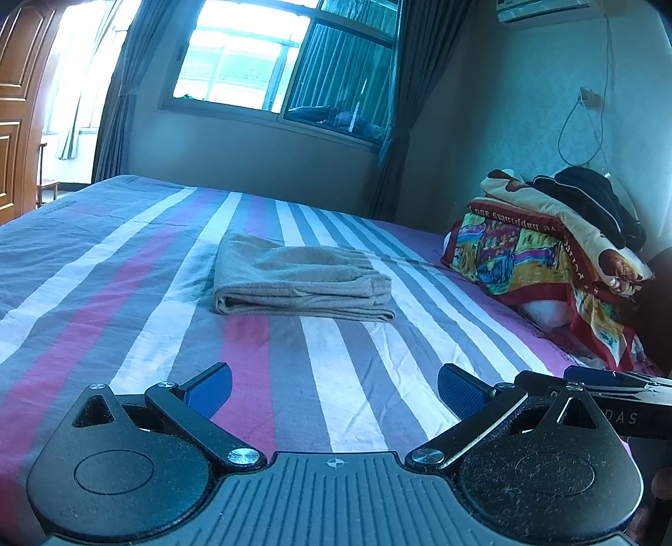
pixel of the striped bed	(126, 303)
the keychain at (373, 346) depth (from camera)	keychain not visible
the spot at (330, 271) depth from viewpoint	57.9 cm
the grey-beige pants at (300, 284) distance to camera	50.0 cm
